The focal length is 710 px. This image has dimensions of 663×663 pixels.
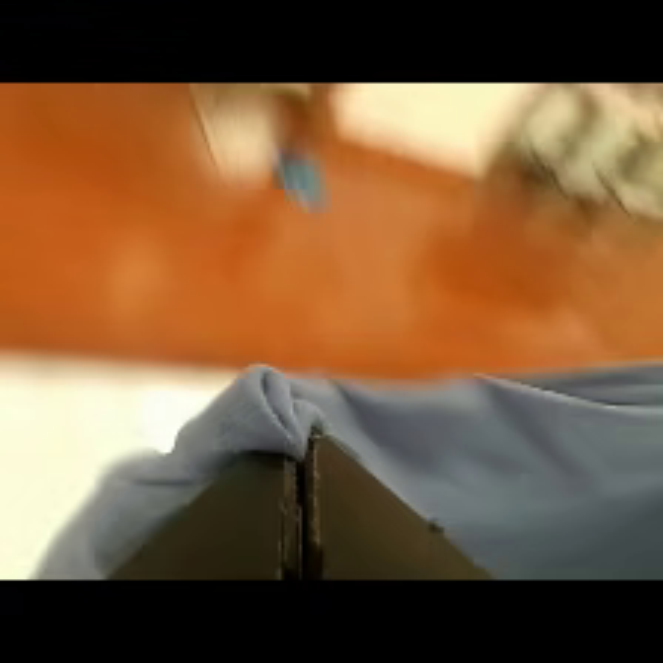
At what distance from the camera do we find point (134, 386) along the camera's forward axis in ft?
2.488

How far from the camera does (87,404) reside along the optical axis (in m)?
0.708

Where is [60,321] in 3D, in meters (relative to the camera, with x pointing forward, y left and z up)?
(0.787, 0.275, 0.024)

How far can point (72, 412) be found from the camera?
0.692 meters

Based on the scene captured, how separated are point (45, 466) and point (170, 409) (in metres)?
0.148

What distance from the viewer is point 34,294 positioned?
31.19 inches

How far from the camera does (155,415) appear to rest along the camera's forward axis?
740 mm

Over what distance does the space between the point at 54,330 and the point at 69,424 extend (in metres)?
0.140

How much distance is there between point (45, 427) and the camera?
669 mm

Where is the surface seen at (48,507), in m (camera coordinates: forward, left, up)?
(0.625, 0.229, -0.145)

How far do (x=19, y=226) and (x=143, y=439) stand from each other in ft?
1.085

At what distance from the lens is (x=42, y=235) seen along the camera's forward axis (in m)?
0.861

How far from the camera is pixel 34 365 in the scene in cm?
71.8

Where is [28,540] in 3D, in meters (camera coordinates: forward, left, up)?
(0.602, 0.238, -0.167)

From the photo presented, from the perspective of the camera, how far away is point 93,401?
71.4cm
